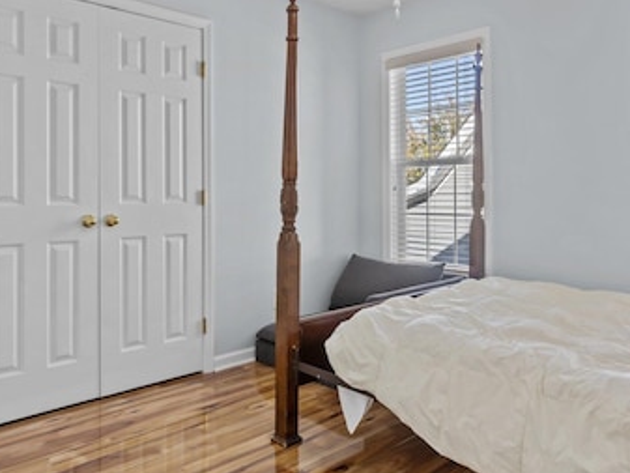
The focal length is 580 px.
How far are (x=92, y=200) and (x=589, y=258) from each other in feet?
9.11

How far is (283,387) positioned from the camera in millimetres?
2660

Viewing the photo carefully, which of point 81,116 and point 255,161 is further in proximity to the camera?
point 255,161

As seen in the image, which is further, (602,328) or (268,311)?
(268,311)

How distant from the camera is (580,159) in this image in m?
3.24

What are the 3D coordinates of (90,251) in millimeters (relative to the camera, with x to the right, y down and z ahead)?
(-1200, 70, 3141)

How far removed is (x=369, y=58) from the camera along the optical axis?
439 centimetres

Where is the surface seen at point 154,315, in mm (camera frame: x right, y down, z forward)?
(-936, 447, 3448)

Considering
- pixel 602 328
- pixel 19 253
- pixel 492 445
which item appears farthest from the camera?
pixel 19 253

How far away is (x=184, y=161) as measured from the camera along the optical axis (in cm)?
351

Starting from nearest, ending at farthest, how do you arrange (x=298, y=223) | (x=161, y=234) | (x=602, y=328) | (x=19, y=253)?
(x=602, y=328)
(x=19, y=253)
(x=161, y=234)
(x=298, y=223)

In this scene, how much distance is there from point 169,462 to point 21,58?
6.66 feet

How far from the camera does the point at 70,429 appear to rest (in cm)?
290

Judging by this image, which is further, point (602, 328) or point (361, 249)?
point (361, 249)

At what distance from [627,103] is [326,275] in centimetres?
234

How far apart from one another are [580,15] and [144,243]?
9.31ft

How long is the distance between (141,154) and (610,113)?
2.66 m

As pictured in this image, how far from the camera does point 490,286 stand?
306 cm

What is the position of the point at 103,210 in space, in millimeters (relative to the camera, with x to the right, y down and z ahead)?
(-1151, -153, 3178)

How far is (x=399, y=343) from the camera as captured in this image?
2.34m

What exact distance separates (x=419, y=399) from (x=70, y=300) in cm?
192

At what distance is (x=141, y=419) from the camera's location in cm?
300

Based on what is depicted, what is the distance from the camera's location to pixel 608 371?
6.15 ft
